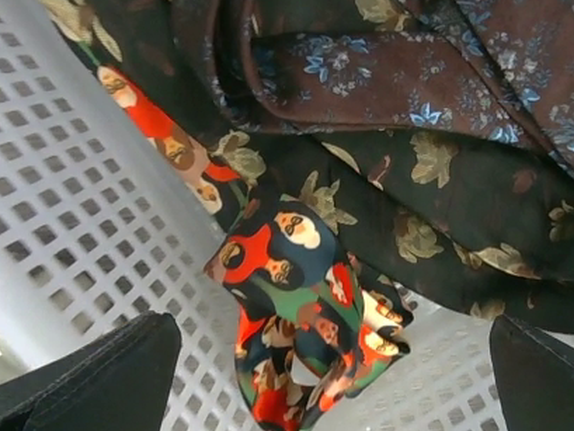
Can you tell how far the point at [39, 402] is from the camera (millimetres)?
=> about 87 millimetres
What's the camera's distance to the point at [518, 416] (millimetres)?
=> about 117 millimetres
The point at [538, 305]: less than 340 millimetres from camera? Return a boolean.
=> true
How far is the point at [362, 195] from me, looking through this camera (millimetres)?
=> about 249 millimetres
What is the Euclidean distance between the point at [39, 402] and the point at [560, 166] (millimetres)?
=> about 209 millimetres
Depth reading at the point at [188, 107] (millimetres)?
=> about 235 millimetres
Please tell me the depth of the point at [560, 166] as seen from the camera. [millimetres]
=> about 221 millimetres
